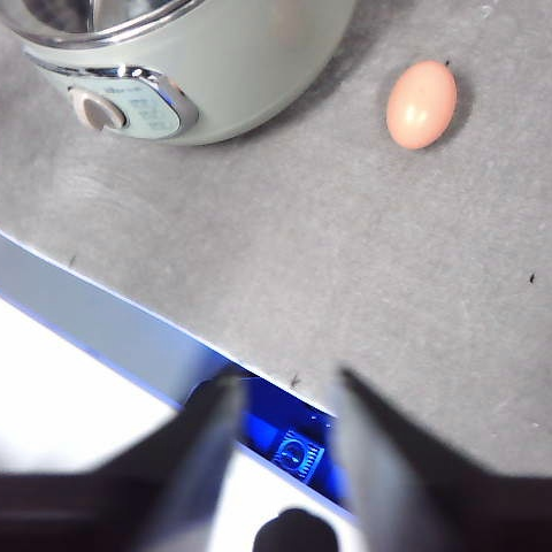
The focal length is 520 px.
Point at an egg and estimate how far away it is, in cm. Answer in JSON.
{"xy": [422, 98], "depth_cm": 33.1}
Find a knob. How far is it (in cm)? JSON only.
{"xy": [96, 112], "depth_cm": 34.2}
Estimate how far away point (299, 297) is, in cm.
36.2
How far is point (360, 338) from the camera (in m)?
0.341
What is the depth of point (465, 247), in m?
0.334
